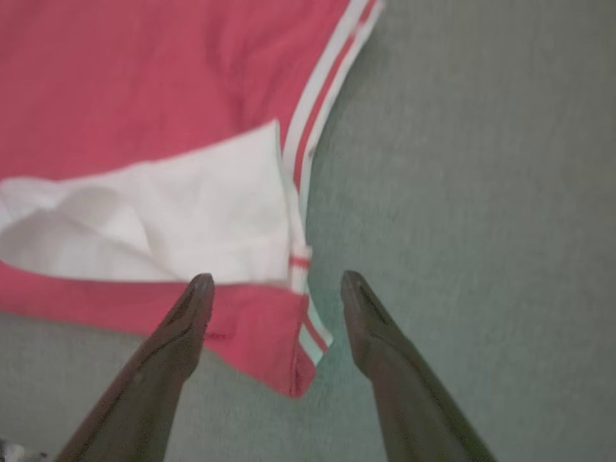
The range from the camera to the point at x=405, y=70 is 17 cm.
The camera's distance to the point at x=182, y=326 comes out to 8 cm.
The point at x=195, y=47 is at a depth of 16 cm.
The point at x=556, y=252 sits 17 cm from the camera.
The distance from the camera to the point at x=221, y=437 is 16 cm.
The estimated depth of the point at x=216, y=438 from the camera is 16 cm.
